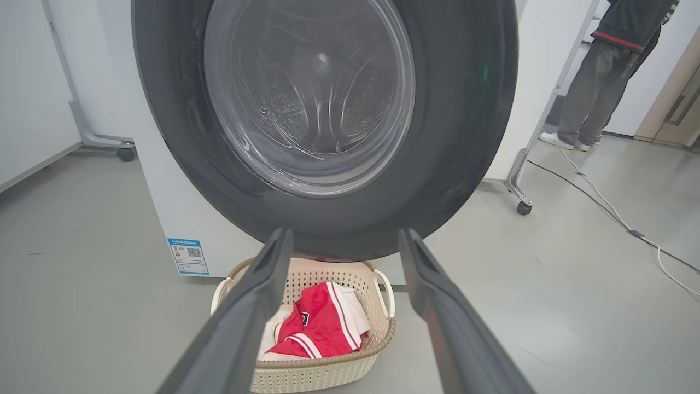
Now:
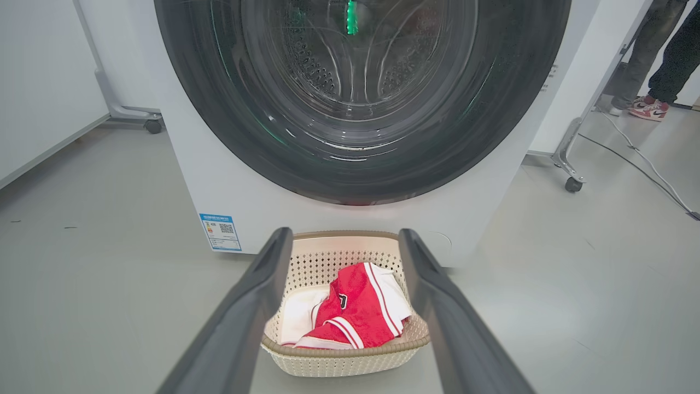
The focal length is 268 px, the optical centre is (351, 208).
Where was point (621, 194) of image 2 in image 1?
[568, 215]
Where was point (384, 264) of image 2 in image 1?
[346, 283]
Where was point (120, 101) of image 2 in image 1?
[93, 130]
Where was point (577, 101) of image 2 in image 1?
[522, 134]
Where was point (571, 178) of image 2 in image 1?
[521, 202]
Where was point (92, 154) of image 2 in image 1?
[62, 180]
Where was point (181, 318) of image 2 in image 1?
[146, 341]
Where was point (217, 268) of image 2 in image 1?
[184, 292]
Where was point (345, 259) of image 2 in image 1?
[310, 279]
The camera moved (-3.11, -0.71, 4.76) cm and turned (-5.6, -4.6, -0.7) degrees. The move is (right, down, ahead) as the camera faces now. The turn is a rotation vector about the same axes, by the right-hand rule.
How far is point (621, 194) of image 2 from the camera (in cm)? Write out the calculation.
Same point in image 1: (568, 215)
Lens distortion: too large to triangulate
Estimated depth ≈ 99.2 cm
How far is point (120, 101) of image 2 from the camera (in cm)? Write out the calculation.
Same point in image 1: (93, 130)
Lens distortion: too large to triangulate
Estimated depth ≈ 92.8 cm
